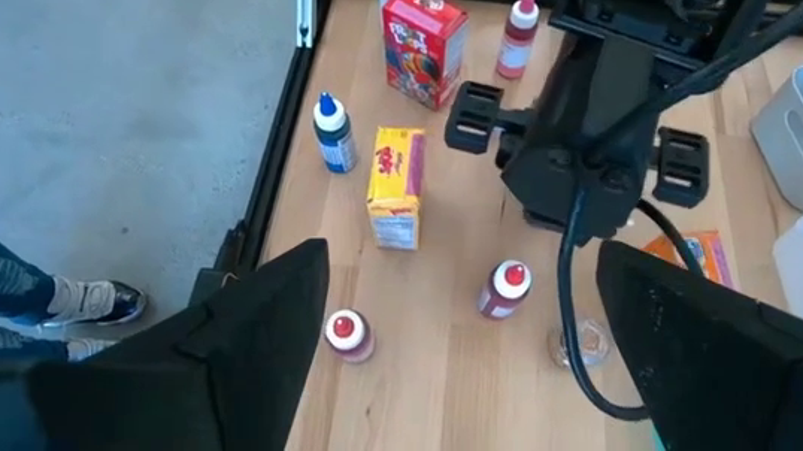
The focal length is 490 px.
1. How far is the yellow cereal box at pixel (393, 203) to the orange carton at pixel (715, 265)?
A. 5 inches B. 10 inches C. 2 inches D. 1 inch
B
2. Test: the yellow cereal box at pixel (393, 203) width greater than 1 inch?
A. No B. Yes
B
